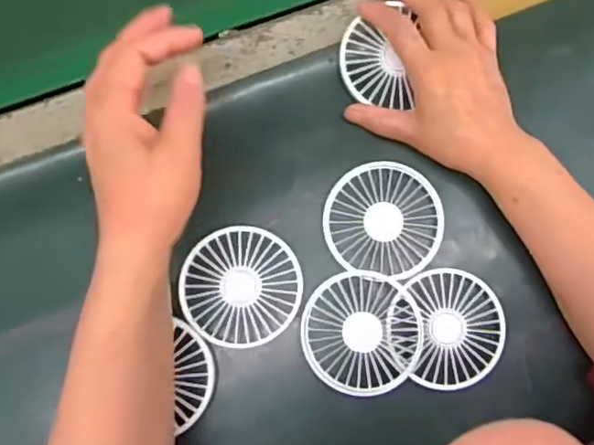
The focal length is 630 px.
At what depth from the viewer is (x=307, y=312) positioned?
476mm

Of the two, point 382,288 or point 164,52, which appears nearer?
point 164,52

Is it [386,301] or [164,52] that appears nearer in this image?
[164,52]

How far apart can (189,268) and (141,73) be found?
156mm

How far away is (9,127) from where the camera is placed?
1.661ft

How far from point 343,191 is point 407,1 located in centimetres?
15.4

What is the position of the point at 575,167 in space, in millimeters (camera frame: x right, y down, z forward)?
(234, -46, 509)

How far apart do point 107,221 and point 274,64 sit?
196mm

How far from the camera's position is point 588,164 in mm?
506

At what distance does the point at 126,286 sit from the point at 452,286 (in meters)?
0.229

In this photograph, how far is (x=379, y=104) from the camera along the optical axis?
1.584 feet

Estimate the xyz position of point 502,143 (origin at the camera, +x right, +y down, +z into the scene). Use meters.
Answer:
(0.145, -0.057, 0.435)

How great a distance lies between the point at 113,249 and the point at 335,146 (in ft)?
0.612

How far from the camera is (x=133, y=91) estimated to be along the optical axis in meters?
0.379

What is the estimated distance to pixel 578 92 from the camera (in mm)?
500

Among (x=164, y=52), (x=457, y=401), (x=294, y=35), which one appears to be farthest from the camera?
(x=294, y=35)

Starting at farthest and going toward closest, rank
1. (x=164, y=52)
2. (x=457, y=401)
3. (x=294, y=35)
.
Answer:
(x=294, y=35)
(x=457, y=401)
(x=164, y=52)

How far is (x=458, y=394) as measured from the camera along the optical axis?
456 mm

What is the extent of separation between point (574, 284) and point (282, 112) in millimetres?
250

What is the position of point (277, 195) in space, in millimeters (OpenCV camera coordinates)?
(-14, -21, 487)

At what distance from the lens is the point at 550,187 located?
42.8cm

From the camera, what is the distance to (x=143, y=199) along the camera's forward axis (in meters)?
0.362

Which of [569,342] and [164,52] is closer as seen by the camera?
[164,52]
